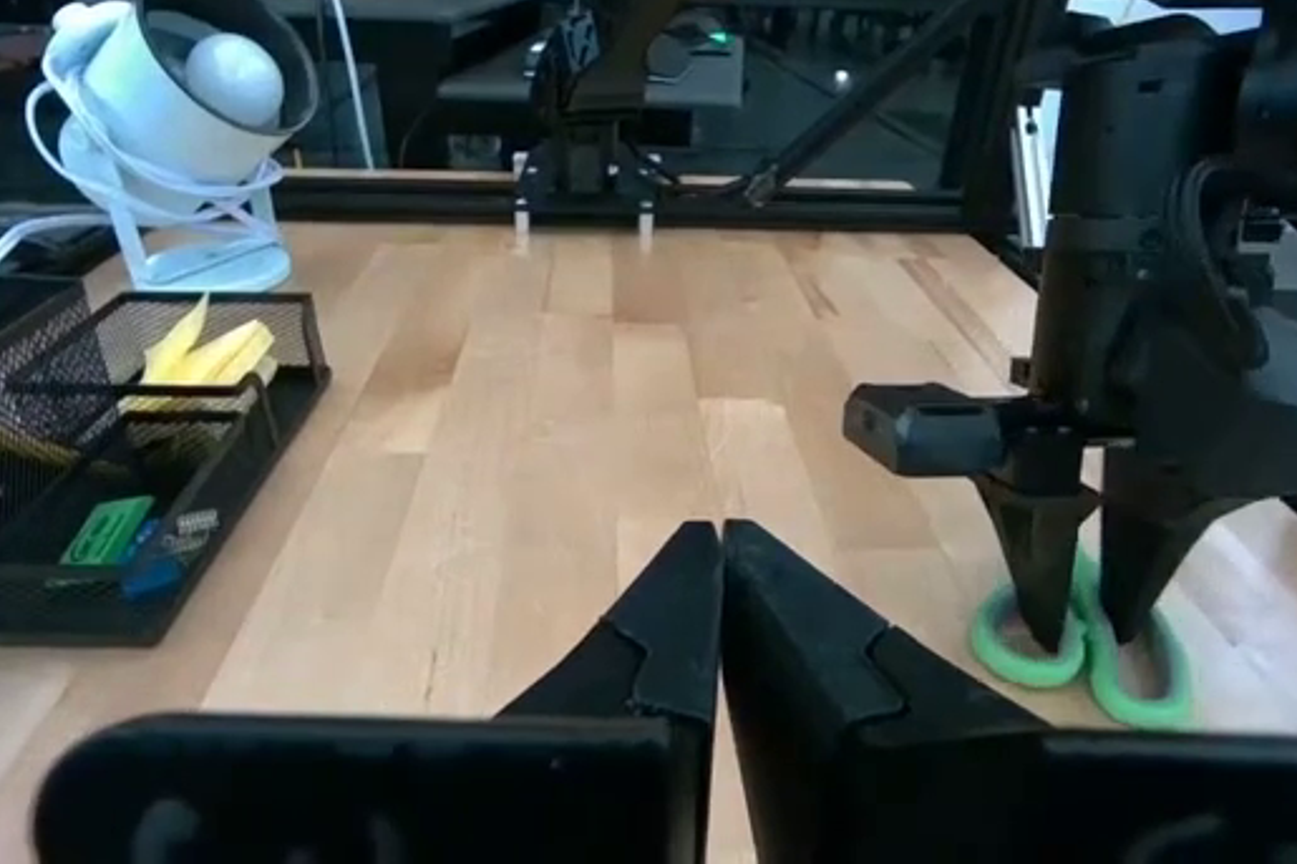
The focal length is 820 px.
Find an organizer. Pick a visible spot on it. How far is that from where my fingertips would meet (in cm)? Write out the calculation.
Where the fingertips would meet: at (717, 562), depth ≈ 11.0 cm
Organizer: at (21, 437), depth ≈ 31.3 cm
Forward = object depth − fingertip depth = 31.3 − 11.0 = 20.3 cm
Right of the fingertips ≈ -25.1 cm
Down from the fingertips ≈ -1.2 cm
Straight-line distance = √(forward² + right² + down²) = √(20.3² + (-25.1)² + (-1.2)²) = 32.3 cm
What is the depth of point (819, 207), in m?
0.74
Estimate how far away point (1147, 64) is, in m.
0.23
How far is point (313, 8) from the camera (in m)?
0.93
